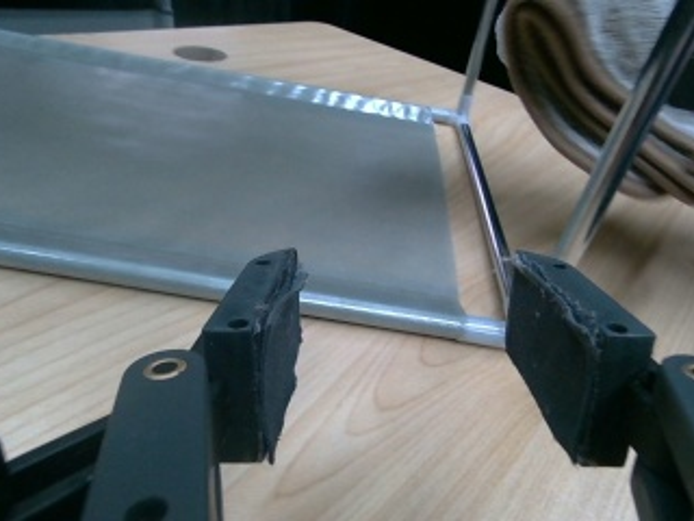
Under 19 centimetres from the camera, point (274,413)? yes
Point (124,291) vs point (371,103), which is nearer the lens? point (124,291)
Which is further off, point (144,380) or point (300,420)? point (300,420)
